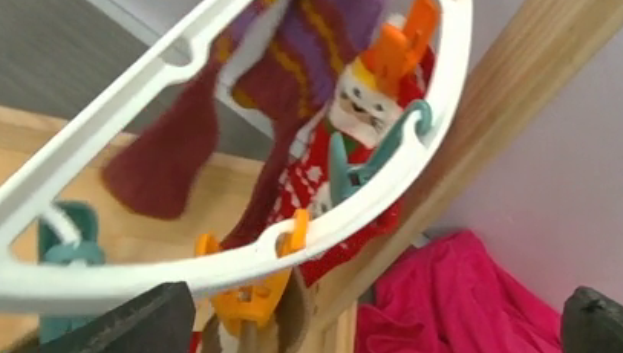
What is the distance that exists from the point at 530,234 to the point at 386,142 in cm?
41.9

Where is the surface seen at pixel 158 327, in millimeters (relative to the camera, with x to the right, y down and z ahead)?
(-30, 30, 132)

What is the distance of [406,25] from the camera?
30.7 centimetres

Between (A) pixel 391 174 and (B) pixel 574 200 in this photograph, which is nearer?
(A) pixel 391 174

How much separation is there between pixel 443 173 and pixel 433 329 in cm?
29.8

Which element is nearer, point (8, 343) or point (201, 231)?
point (8, 343)

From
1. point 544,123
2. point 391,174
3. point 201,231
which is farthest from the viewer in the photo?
point 201,231

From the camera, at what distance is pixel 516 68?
0.963 ft

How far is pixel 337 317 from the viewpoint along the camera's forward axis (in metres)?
0.582

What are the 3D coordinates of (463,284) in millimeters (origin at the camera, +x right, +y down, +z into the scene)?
(146, 104, 618)

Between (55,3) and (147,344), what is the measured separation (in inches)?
26.95

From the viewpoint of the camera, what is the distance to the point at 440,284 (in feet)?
2.040

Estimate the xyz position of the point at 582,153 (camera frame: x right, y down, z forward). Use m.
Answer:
(0.222, -0.019, 0.522)

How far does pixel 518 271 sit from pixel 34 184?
1.908 ft

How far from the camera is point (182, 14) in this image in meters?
0.711

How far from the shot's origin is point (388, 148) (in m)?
0.248

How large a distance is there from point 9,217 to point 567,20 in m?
0.209

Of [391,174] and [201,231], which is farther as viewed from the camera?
[201,231]

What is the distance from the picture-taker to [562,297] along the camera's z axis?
0.651 meters

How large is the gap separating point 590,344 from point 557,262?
1.752ft

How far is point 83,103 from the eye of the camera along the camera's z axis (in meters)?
0.685

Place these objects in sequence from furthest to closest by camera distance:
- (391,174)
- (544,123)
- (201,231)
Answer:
(201,231), (544,123), (391,174)

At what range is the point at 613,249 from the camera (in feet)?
1.867
